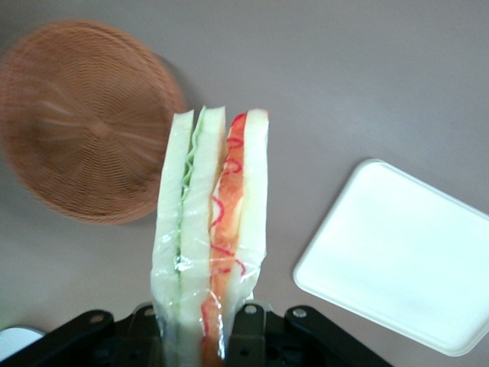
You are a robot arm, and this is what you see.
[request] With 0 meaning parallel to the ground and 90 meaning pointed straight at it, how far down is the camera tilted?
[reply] 75°.
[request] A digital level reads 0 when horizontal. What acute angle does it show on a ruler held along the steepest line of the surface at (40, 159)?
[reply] 56°.
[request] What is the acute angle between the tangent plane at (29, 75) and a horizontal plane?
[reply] 58°.
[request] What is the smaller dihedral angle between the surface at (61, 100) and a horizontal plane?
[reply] 2°.
